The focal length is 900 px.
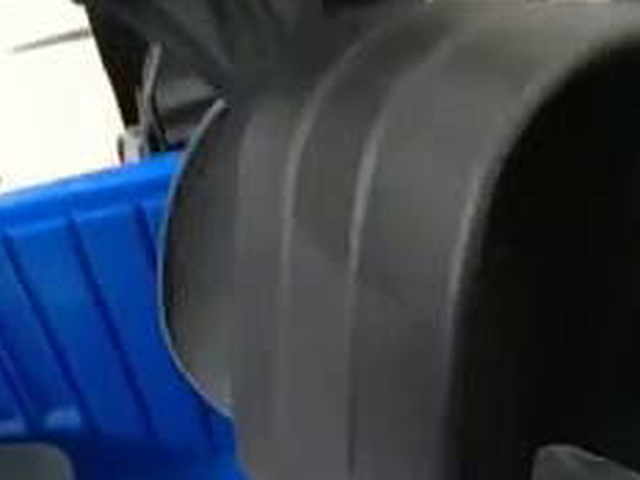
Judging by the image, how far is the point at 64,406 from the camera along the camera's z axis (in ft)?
1.516

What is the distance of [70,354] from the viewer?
0.442 m

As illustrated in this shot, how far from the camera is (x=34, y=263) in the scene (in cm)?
40.9

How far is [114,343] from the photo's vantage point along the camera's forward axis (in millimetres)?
443

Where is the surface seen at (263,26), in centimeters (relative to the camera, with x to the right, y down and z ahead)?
(-1.3, -4.4, 19.0)

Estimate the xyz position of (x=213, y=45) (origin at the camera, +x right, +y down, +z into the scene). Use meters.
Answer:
(-0.024, -0.042, 0.197)

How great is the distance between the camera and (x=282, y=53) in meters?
0.181

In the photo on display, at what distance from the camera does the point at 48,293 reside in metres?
0.420

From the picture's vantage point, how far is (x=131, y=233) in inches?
16.08

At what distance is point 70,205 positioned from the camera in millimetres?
398

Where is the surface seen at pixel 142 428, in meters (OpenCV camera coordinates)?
(-0.099, 0.104, 0.481)

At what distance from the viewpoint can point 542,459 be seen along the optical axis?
10.9 centimetres
